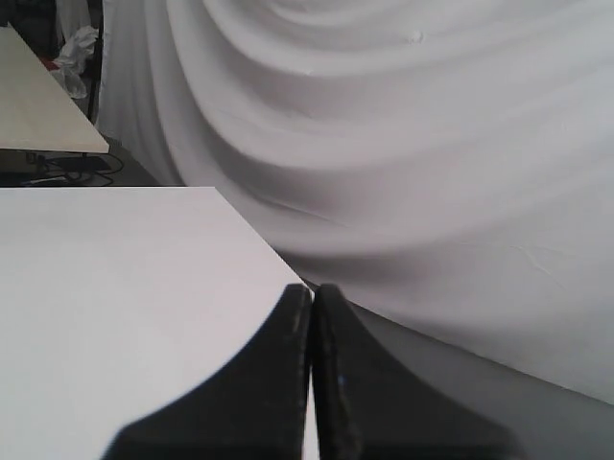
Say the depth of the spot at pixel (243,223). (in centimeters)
108.7 cm
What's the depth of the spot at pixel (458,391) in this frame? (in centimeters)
96.9 cm
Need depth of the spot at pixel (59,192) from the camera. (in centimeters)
96.7 cm
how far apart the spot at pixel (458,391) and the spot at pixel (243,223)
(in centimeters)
57.8 cm
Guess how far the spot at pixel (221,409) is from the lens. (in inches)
2.4 in
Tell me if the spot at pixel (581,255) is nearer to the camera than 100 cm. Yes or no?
yes
